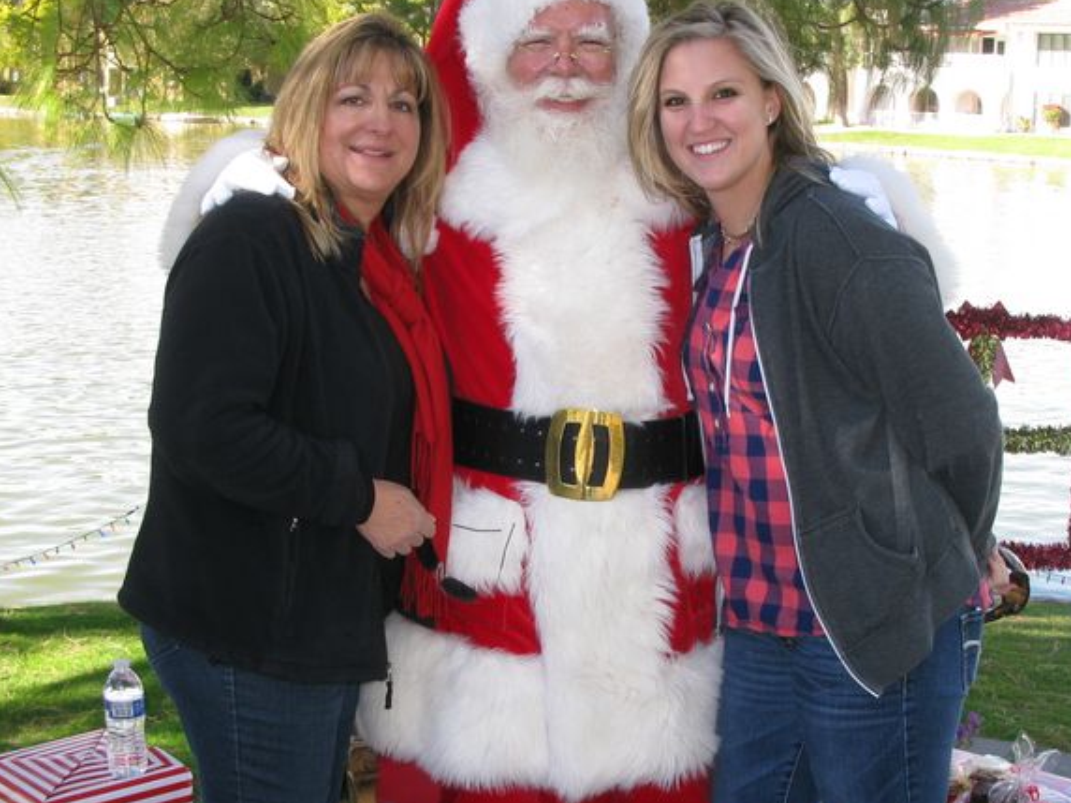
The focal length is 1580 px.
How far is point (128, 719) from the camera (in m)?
3.061
